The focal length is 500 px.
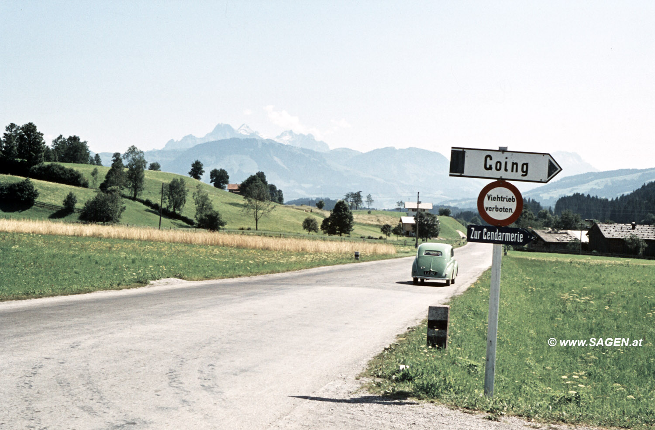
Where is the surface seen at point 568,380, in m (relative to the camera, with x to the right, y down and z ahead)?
(4.48, 3.08, 9.27)

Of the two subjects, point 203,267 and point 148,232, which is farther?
point 148,232

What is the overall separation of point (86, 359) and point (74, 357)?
9.0 inches

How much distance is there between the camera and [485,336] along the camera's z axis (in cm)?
1155

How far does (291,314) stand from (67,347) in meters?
5.87

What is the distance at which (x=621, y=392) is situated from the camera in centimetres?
853

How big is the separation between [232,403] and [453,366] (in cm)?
385

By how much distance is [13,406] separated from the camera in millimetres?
5469

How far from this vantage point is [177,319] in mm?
11273

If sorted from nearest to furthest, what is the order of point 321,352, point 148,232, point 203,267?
point 321,352 → point 203,267 → point 148,232

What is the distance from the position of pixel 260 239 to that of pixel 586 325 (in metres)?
31.5

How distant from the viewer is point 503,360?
30.9 feet

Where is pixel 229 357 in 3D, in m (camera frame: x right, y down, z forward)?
(-1.61, 2.34, 8.18)

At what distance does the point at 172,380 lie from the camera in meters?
6.74

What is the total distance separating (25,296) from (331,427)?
11.7 metres

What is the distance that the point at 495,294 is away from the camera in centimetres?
636

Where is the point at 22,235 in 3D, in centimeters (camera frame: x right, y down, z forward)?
(-2331, 157, 3806)

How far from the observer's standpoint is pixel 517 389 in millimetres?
7641

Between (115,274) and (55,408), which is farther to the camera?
(115,274)

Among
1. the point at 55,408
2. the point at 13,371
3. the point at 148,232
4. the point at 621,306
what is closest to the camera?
the point at 55,408

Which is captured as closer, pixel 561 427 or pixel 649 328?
pixel 561 427

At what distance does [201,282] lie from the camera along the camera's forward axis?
1994cm

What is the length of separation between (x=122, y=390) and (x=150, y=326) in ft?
14.1
